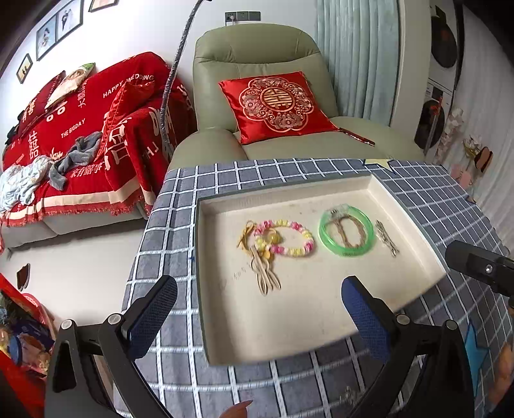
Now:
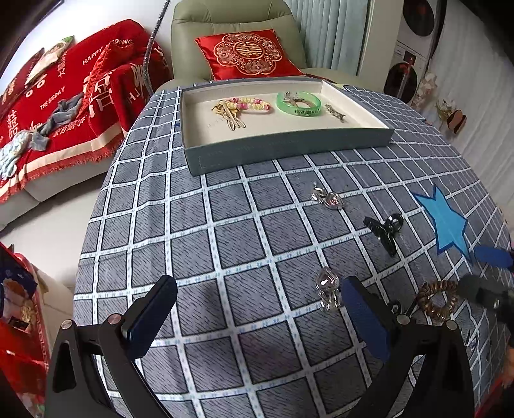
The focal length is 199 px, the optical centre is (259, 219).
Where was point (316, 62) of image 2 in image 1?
[348, 107]
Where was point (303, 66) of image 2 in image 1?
[334, 114]
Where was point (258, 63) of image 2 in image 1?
[288, 117]
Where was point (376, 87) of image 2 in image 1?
[409, 134]
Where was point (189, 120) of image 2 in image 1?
[208, 256]
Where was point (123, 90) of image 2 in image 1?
[139, 144]
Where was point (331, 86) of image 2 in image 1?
[380, 184]
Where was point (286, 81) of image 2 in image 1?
[330, 182]
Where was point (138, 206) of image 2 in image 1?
[164, 385]
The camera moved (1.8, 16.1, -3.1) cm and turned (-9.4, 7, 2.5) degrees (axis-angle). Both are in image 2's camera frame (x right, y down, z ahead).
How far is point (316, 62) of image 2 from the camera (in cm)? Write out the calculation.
Same point in image 1: (348, 107)
Lens distortion: too large to triangulate
Depth ≈ 93.5 cm
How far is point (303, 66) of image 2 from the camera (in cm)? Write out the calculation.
Same point in image 1: (334, 114)
Lens distortion: too large to triangulate
Depth ≈ 91.0 cm
